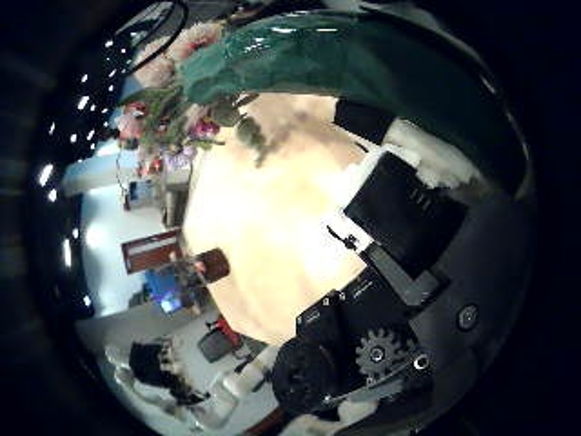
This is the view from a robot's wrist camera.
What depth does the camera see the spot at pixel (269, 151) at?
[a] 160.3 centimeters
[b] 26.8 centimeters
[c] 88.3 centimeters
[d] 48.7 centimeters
b
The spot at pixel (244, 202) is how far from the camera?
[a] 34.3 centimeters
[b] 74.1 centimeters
a
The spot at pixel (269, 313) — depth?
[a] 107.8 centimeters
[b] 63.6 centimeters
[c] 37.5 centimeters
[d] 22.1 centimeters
c
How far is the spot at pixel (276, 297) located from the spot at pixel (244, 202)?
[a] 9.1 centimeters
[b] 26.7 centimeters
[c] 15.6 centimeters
b
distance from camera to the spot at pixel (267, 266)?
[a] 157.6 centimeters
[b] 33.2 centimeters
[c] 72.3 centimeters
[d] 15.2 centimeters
b
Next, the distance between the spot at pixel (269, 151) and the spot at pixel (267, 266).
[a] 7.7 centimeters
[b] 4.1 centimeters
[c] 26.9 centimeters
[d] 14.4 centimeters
c
